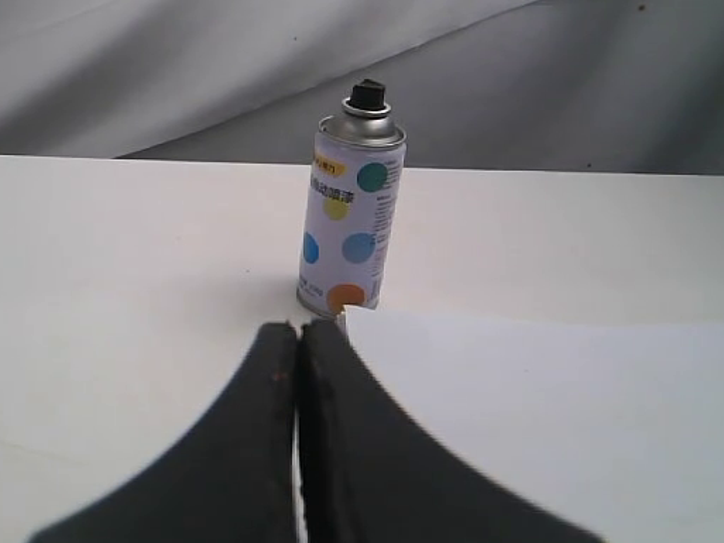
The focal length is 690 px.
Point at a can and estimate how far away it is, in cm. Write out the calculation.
Position in the image: (352, 224)
Edges: (340, 312), (368, 79)
Size in pixels = sqrt((368 - 340)**2 + (312 - 79)**2) = 235 px
Actual size ~ 15.6 cm
Distance = focal length * actual size / size in pixels = 690 * 15.6 / 235 = 45.8 cm
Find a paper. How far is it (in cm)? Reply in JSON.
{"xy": [551, 416], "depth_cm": 40.7}
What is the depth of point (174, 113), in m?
0.926
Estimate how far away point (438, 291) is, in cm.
52.6
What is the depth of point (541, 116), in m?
1.065
